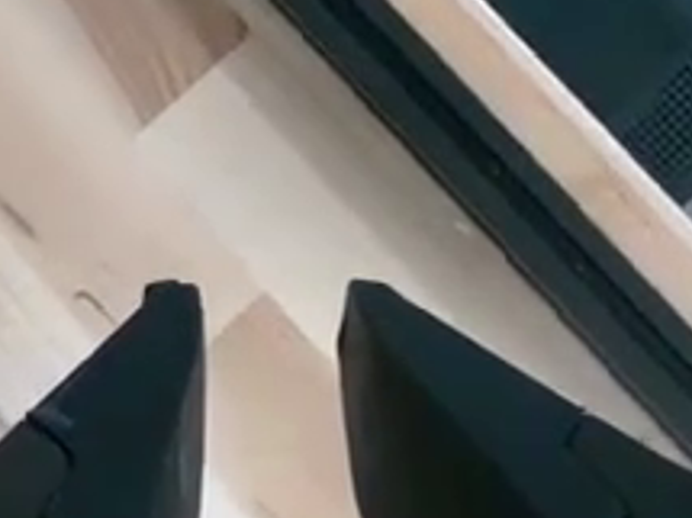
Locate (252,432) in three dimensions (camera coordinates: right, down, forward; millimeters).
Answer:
(-26, 46, 286)

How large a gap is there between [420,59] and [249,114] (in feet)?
0.156

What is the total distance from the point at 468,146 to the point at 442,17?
34 mm

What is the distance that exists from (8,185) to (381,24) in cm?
10.9

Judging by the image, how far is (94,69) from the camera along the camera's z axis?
279mm

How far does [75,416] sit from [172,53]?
0.219 m

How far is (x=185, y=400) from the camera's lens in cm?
8.0

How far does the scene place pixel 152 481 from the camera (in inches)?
2.63

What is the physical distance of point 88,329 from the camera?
0.281 metres

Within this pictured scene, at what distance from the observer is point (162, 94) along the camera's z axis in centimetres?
28.1

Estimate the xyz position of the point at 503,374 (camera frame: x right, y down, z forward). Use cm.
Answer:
(1.2, 0.9, 8.8)

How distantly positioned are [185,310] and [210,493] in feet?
0.647

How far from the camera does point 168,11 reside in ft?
0.919

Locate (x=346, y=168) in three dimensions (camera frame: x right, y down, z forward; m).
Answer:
(-0.001, -0.025, 0.286)

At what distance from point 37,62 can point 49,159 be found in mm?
27

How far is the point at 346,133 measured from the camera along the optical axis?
286mm

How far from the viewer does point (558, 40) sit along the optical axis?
658mm

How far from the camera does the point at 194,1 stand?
281 millimetres
